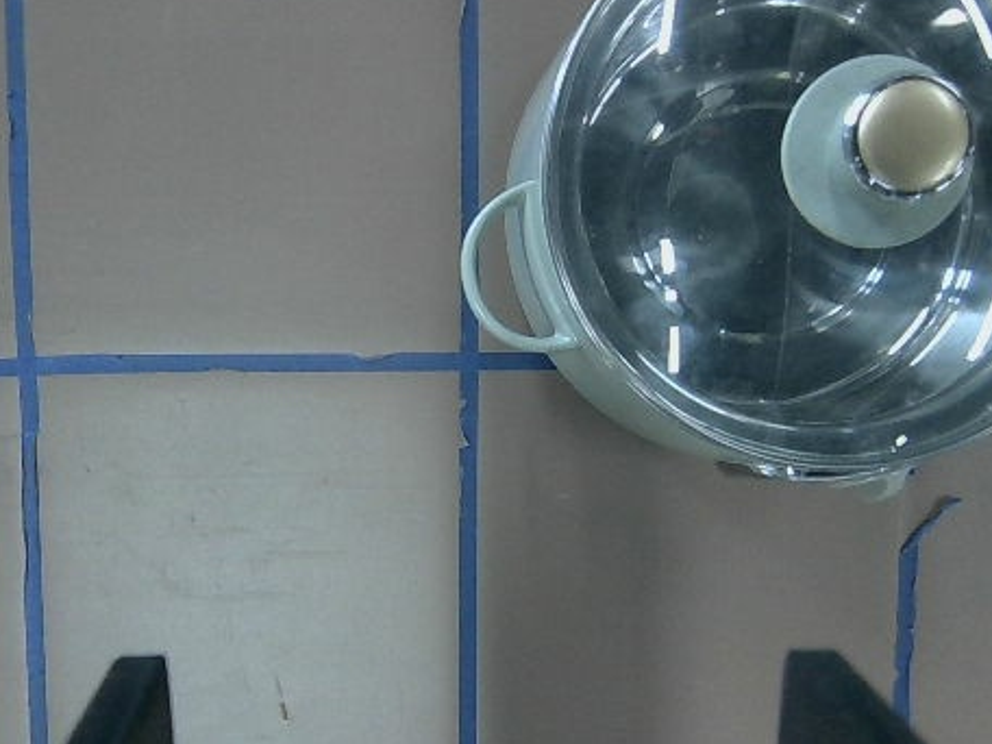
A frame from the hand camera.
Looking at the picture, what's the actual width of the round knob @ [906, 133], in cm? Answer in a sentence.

The round knob @ [906, 133] measures 3.7 cm across.

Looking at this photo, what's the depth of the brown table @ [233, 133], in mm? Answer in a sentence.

The brown table @ [233, 133] lies at roughly 540 mm from the camera.

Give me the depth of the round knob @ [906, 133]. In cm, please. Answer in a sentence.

The round knob @ [906, 133] sits 34.3 cm from the camera.

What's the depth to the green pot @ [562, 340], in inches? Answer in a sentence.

The z-distance from the camera to the green pot @ [562, 340] is 16.6 in.

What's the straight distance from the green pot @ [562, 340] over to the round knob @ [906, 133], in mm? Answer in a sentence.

Measured in 3D, the distance from the green pot @ [562, 340] to the round knob @ [906, 133] is 145 mm.

